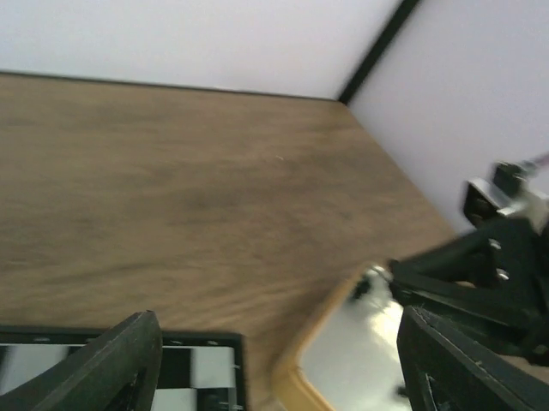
Prompt: the depth at point (226, 389)? No need to be exact. Answer in a sentence.
Response: Point (226, 389) is at a depth of 27 centimeters.

Prompt: Could you check if point (235, 357) is closer to the camera than 23 centimeters?
Response: no

Prompt: farther from camera: point (57, 233) or point (388, 164)? Answer in a sentence.
Response: Seen from the camera, of point (57, 233) and point (388, 164) the further one is point (388, 164).

Prompt: How far is point (226, 389) located from point (317, 313)? No need to be exact. Answer in a sentence.
Response: Point (226, 389) and point (317, 313) sit about 13 centimeters from each other.

